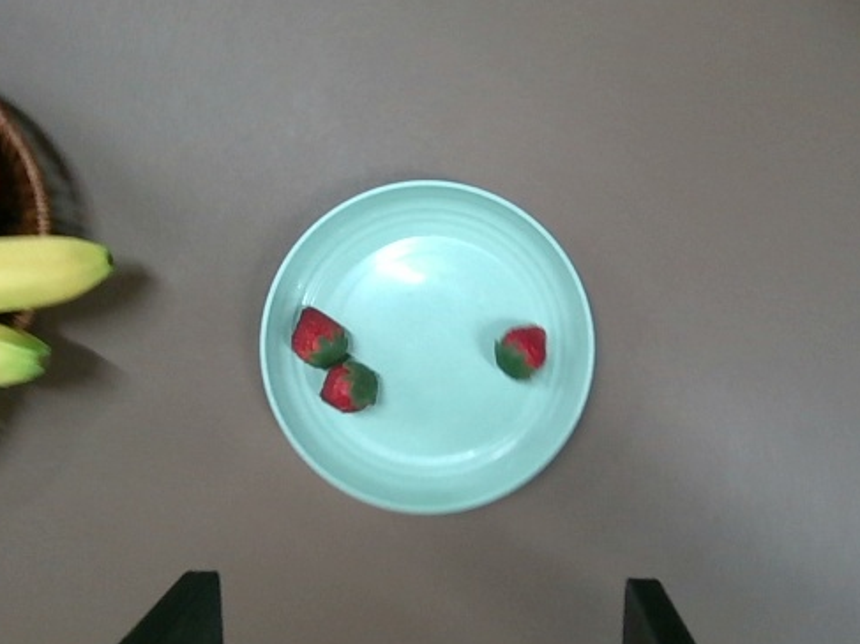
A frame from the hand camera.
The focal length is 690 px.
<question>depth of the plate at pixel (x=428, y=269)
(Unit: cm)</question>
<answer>Roughly 42.2 cm.</answer>
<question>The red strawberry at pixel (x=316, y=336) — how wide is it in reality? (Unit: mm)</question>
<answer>Roughly 34 mm.</answer>
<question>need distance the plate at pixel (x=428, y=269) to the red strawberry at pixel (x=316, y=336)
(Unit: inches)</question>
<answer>Roughly 3.1 in.</answer>
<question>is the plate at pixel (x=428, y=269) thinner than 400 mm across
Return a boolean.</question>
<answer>True</answer>
